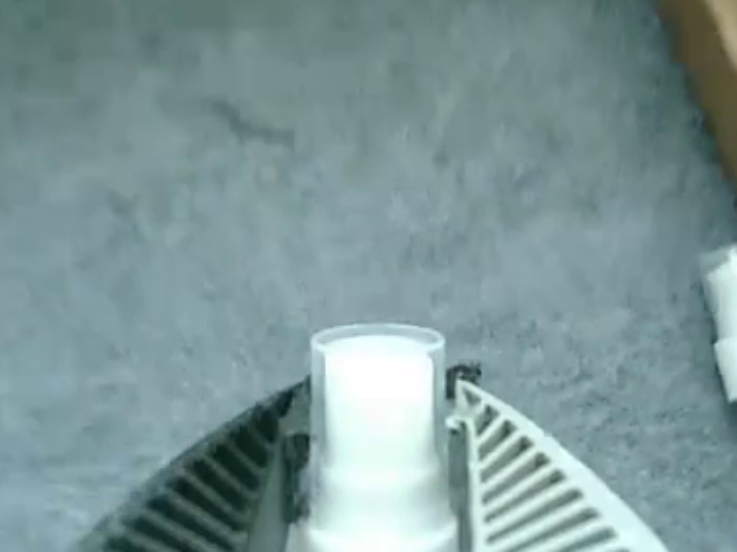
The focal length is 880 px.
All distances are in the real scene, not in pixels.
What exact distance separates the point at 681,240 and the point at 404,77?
0.323 feet

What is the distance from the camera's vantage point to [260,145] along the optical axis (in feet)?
0.934

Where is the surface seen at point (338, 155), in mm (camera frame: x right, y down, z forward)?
(-10, -39, 280)

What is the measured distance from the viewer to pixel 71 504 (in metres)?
0.275

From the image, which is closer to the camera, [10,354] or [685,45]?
[685,45]

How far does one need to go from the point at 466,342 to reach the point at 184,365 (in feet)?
0.293

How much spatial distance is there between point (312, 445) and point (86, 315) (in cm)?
17.6

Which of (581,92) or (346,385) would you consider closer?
(346,385)

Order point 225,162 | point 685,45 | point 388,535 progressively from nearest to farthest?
point 388,535 → point 685,45 → point 225,162

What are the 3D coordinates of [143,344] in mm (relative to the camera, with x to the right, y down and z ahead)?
(-72, 22, 280)

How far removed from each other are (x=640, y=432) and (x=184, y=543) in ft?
0.604

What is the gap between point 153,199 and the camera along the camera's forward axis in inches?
11.33

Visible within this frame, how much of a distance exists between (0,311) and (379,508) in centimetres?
20.7

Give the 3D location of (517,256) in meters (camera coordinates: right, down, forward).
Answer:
(0.045, -0.006, 0.267)

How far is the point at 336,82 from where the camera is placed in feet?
0.932

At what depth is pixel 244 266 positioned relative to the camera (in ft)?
0.917

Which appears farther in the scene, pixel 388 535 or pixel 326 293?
pixel 326 293

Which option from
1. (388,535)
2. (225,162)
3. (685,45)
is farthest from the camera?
(225,162)

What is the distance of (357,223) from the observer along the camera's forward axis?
0.905 ft

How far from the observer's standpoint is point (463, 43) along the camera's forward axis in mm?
280

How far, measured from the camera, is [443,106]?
0.911 feet

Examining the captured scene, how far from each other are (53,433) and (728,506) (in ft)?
0.669

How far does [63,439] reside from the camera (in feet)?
0.916
